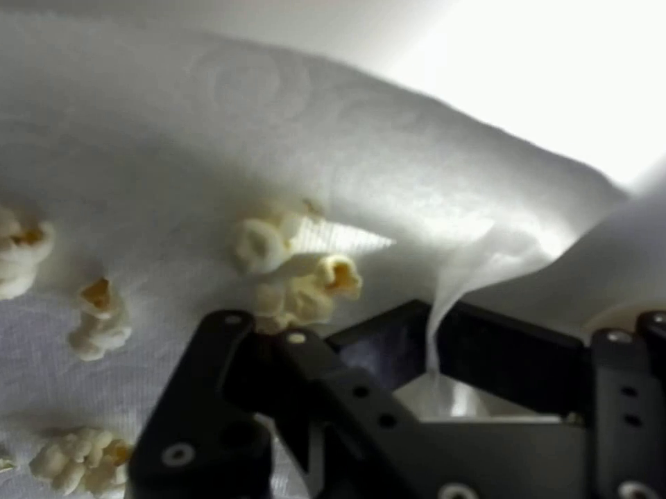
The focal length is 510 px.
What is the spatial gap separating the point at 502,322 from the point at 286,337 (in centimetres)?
5.5

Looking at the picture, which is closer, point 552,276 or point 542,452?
point 542,452

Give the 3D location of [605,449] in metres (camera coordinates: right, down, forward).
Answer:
(0.041, 0.030, 0.077)

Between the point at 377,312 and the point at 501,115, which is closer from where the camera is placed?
the point at 501,115

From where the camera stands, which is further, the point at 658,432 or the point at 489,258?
the point at 489,258

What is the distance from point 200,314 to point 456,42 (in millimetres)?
101

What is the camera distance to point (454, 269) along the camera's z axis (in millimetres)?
140

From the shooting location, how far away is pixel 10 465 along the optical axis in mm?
192

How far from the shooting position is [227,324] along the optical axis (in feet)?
0.411

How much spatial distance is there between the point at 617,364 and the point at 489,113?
0.204 feet

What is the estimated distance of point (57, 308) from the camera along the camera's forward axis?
0.151 metres

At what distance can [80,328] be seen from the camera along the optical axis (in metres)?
0.154

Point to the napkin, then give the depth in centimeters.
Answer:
(144, 160), 12.5 centimeters

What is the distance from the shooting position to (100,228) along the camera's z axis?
0.446 ft

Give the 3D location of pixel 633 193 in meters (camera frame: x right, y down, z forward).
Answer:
(0.077, -0.014, 0.131)

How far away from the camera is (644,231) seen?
5.38 inches

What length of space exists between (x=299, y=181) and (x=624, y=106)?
3.10 inches

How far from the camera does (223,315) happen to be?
12.9cm
